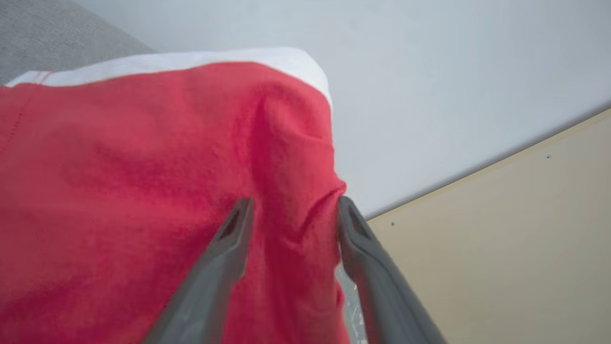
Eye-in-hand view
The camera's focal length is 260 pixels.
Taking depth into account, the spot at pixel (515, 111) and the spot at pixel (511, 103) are 2.7 cm apart.
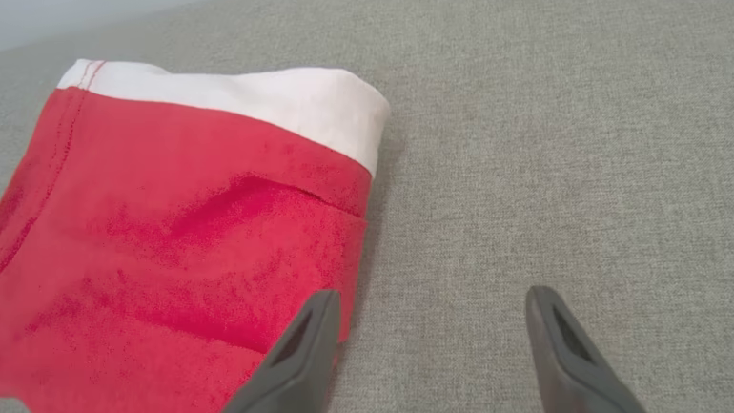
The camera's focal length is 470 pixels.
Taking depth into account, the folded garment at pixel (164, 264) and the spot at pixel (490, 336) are 12.8 cm apart.
